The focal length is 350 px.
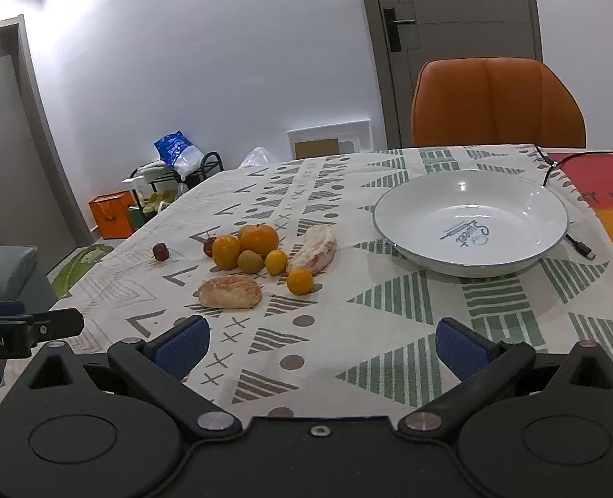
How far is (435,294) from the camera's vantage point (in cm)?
29.4

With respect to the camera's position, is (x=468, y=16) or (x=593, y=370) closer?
(x=593, y=370)

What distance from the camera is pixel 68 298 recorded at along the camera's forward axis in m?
0.417

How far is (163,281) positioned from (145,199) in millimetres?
2077

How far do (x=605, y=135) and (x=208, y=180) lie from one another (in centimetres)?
134.4

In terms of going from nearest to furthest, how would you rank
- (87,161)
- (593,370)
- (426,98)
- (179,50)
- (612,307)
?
(593,370)
(612,307)
(426,98)
(179,50)
(87,161)

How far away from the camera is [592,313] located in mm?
216

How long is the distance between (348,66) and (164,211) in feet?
4.594

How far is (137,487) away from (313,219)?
1.381ft

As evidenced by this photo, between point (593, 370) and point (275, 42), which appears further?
point (275, 42)

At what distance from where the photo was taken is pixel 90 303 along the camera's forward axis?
0.392 m

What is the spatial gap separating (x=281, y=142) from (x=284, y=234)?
1613 millimetres

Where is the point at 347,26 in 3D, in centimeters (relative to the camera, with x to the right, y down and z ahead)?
(19.5, -111.0, 151.4)

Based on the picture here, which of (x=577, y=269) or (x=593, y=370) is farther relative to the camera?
(x=577, y=269)

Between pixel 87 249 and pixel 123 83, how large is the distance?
4.408 ft

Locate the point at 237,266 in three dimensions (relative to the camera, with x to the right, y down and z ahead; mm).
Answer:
(-79, 21, 405)

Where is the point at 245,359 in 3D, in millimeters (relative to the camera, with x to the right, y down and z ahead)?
(-50, 89, 273)

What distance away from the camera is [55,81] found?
6.733 ft

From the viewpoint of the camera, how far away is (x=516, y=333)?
23.1 centimetres

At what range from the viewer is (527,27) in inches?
49.01

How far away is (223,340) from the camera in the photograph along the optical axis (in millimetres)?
299

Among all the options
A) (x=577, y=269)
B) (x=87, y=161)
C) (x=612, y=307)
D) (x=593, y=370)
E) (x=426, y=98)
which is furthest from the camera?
(x=87, y=161)

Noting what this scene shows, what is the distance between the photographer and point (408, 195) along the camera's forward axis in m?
0.404
